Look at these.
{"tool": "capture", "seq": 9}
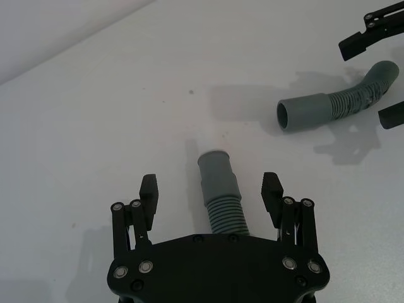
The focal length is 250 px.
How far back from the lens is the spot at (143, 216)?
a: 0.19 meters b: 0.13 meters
b

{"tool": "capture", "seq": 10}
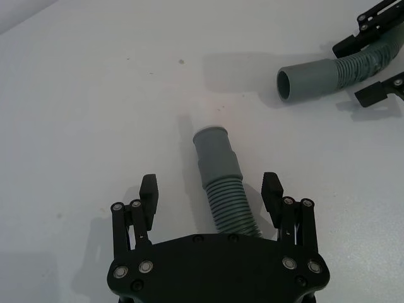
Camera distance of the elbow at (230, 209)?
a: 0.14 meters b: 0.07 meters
a

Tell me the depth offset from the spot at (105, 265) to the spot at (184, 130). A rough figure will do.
0.04 meters

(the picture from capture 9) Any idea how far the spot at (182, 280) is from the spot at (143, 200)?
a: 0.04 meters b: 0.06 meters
b

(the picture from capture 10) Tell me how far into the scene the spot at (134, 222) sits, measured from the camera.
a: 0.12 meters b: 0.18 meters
a

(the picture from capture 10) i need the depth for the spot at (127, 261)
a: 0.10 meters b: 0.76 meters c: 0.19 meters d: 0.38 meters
a

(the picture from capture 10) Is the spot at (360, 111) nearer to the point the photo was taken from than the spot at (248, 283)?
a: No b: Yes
a

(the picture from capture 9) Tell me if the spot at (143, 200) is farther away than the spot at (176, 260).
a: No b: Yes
b

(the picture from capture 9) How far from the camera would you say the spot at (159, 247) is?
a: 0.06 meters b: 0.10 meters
b

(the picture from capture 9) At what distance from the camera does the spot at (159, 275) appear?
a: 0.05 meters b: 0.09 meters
b

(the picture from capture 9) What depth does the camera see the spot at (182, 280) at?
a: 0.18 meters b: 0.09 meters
b

